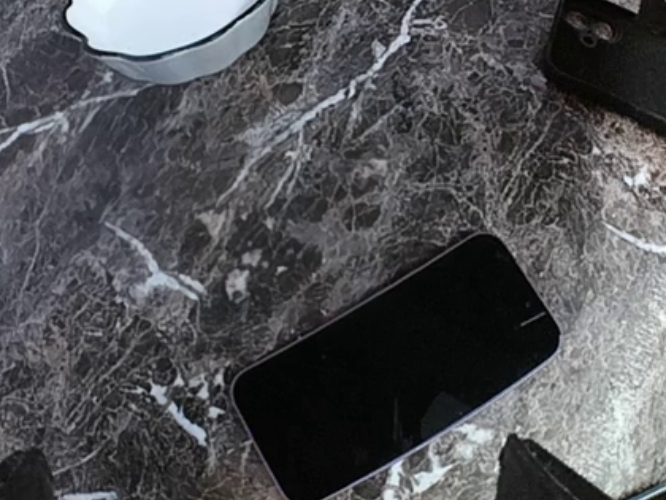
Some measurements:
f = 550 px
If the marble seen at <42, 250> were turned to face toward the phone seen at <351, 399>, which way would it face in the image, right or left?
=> right
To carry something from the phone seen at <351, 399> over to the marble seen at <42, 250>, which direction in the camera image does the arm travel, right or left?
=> left
